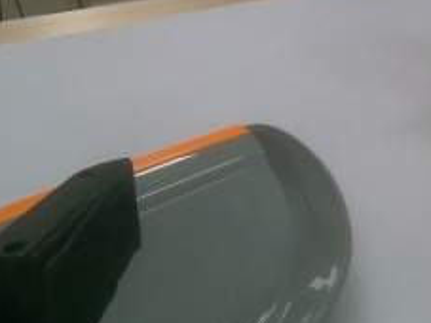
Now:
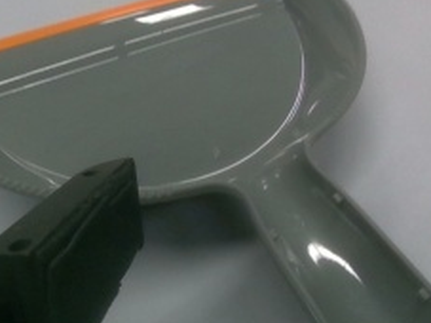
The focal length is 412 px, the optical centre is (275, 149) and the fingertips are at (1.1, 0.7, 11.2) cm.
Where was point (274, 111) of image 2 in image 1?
[266, 281]
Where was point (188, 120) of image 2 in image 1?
[186, 293]
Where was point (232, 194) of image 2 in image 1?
out of view
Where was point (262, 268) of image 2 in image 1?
out of view
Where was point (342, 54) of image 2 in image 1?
[324, 213]
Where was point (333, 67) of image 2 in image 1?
[318, 230]
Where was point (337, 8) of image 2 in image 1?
[315, 165]
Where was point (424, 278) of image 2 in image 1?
out of view
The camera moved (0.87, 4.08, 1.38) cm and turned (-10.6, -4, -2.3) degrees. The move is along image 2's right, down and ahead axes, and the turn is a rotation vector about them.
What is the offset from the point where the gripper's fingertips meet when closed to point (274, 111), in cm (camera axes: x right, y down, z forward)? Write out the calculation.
Same point in image 1: (266, 281)
Lens distortion: small
With the camera's turn undone = (266, 281) rotated by (10.6, 4, 2.3) degrees = (291, 201)
Parallax in y = 201 - 111 = 90 px
Pixels from centre = 201 - 149 = 52 px
Depth = (focal length · move down - pixels from centre · move ahead) / parallax = (412 · 4.08 - 52 · 1.38) / 90 = (1680.96 - 71.76) / 90 = 1609.2 / 90 = 17.9 cm
Right of the camera = (x - centre x) · depth / focal length = (274 - 275) · 17.9 / 412 = 0.0 cm
Down from the camera = (y - centre y) · depth / focal length = (111 - 149) · 17.9 / 412 = -1.7 cm
From the fingertips = (right, down, depth) - fingertips = (0.0, -1.7, 17.9) - (1.1, 0.7, 11.2) = (-1.1, -2.4, 6.7) cm
Would closing now pinch that exact spot? no
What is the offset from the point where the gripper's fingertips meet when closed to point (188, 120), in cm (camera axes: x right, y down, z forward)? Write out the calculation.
Same point in image 1: (186, 293)
Lens distortion: small
With the camera's turn undone = (186, 293) rotated by (10.6, 4, 2.3) degrees = (215, 208)
Parallax in y = 208 - 120 = 88 px
Pixels from centre = 208 - 149 = 59 px
Depth = (focal length · move down - pixels from centre · move ahead) / parallax = (412 · 4.08 - 59 · 1.38) / 88 = (1680.96 - 81.42) / 88 = 1599.54 / 88 = 18.2 cm
Right of the camera = (x - centre x) · depth / focal length = (188 - 275) · 18.2 / 412 = -3.8 cm
Down from the camera = (y - centre y) · depth / focal length = (120 - 149) · 18.2 / 412 = -1.3 cm
From the fingertips = (right, down, depth) - fingertips = (-3.8, -1.3, 18.2) - (1.1, 0.7, 11.2) = (-4.9, -2.0, 7.0) cm
Would closing now pinch that exact spot? no
